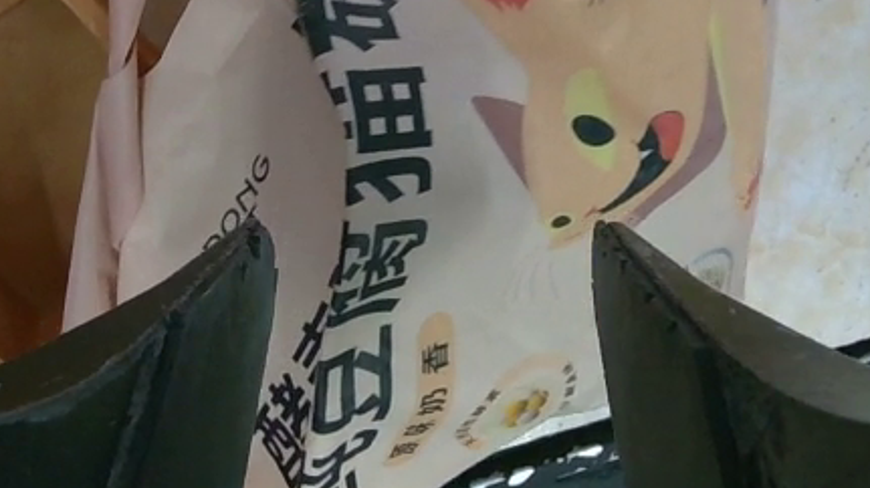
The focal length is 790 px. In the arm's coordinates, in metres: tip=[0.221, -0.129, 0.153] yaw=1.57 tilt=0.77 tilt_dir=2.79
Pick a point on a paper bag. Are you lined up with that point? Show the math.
Paper bag: pixel (481, 37)
Going straight down, the gripper lands at: (412, 220)
Error right in the picture ≈ 0.020 m
Error up in the picture ≈ 0.038 m
Picture right, in the arm's axes = (cos(yaw), sin(yaw)) = (cos(1.57), sin(1.57)) = (0.001, 1.000)
Picture up, in the arm's axes = (-sin(yaw), cos(yaw)) = (-1.000, 0.001)
Move = error right · picture right + error up · picture up = 0.020 · (0.001, 1.000) + 0.038 · (-1.000, 0.001) = (-0.038, 0.020) m
Target = tip + move = (0.221, -0.129) + (-0.038, 0.020) = (0.183, -0.109) m
Distance to move = √((-0.038)² + 0.020²) = 0.043 m
Lined up (within 0.02 m)? 0.043 ≥ 0.02, so no
